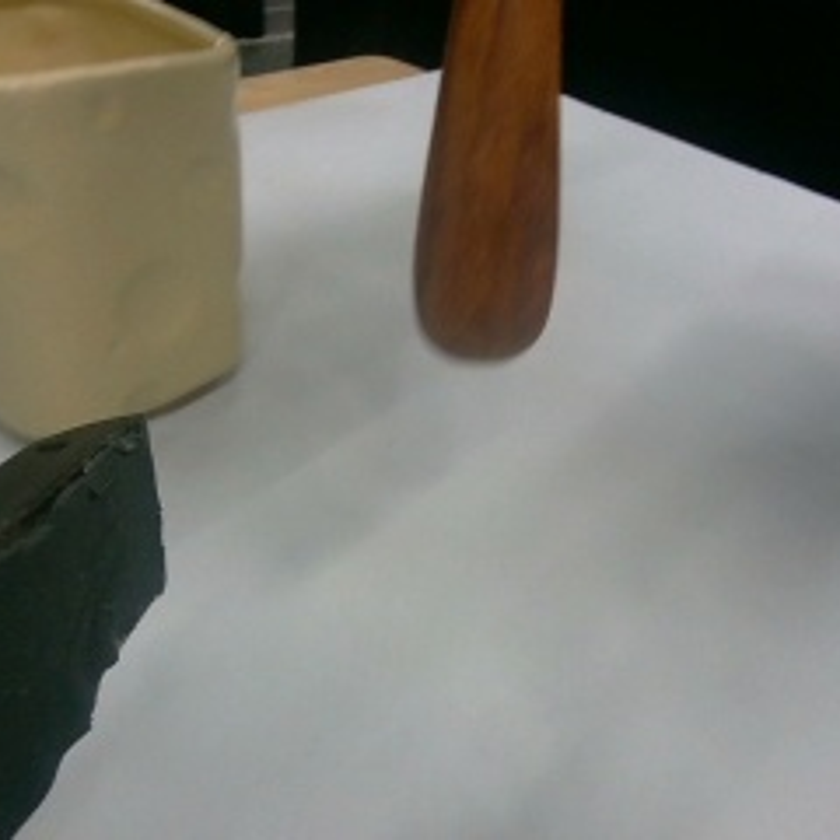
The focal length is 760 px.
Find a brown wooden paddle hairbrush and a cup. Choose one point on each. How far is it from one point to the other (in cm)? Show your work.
Brown wooden paddle hairbrush: at (491, 201), depth: about 15.0 cm
Cup: at (36, 113), depth: about 16.7 cm
Offset across the image: about 10.3 cm
Depth offset = 16.7 - 15.0 = 1.7 cm
Total distance = sqrt(offset across the image^2 + depth offset^2) = sqrt(10.3^2 + 1.7^2) = 10.4 cm
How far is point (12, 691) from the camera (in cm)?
6.3
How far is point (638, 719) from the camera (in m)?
0.196
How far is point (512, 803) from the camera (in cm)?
17.4
